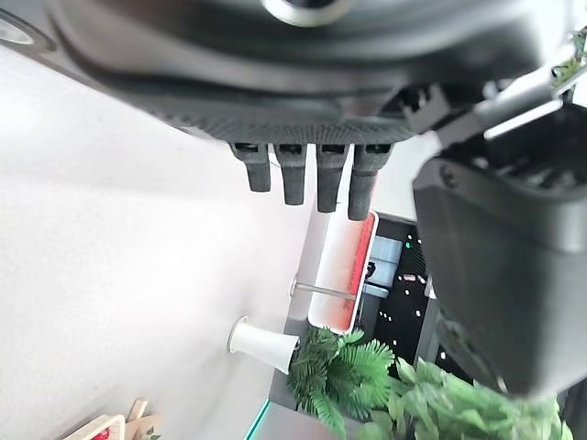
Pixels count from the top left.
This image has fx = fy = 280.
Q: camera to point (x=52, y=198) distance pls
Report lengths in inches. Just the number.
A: 24.9
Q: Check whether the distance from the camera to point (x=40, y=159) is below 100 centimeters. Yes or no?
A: yes
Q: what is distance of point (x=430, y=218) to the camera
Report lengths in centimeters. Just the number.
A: 7.8
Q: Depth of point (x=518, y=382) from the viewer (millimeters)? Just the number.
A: 67
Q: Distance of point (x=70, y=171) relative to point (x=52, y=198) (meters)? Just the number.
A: 0.072
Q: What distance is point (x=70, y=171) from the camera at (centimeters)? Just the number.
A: 65.5
